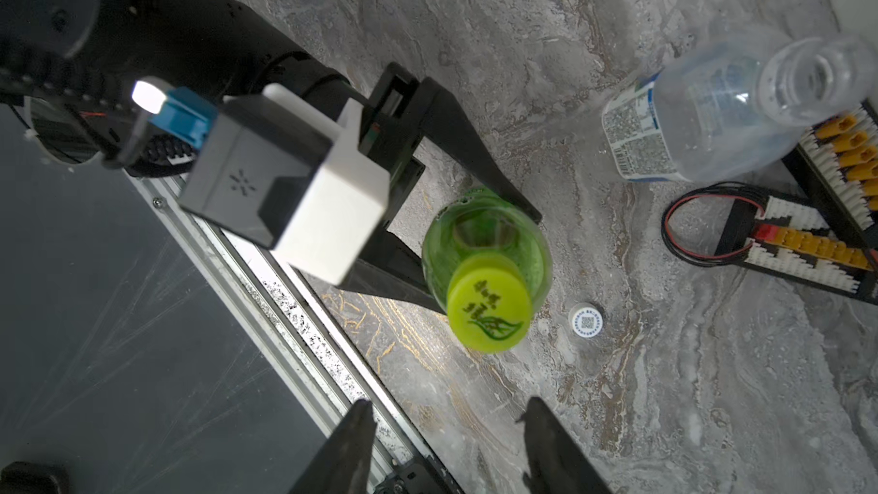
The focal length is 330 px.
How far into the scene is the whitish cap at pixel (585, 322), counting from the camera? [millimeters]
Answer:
321 millimeters, roughly.
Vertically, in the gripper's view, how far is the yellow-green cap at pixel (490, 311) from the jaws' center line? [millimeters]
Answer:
Move 14 millimeters up.
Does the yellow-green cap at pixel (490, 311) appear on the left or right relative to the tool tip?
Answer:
Hmm, right.
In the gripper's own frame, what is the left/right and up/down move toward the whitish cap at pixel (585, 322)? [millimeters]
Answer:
You'd move 132 millimeters right and 130 millimeters down.
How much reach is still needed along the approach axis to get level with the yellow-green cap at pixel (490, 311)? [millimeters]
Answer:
Approx. 27 millimeters.
